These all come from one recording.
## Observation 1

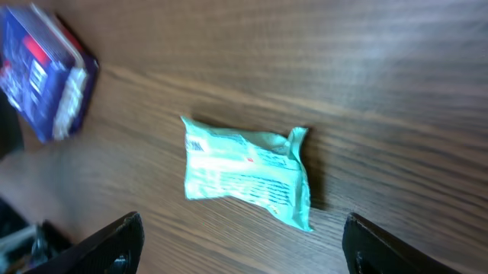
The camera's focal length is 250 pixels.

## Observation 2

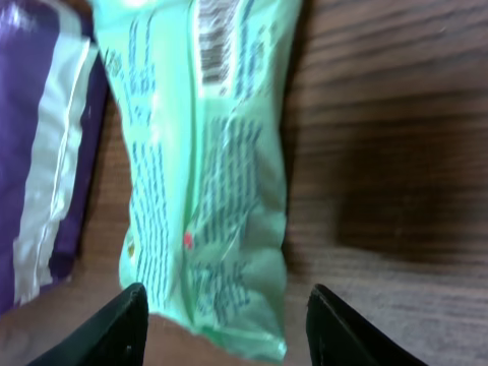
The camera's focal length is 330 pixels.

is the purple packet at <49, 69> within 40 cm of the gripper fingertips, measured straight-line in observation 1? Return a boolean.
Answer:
True
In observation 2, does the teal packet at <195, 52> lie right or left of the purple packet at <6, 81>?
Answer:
Right.
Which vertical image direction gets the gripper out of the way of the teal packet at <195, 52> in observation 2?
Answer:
Down.
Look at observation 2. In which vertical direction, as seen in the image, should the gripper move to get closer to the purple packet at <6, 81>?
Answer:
Up.
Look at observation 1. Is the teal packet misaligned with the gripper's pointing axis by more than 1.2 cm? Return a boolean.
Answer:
True
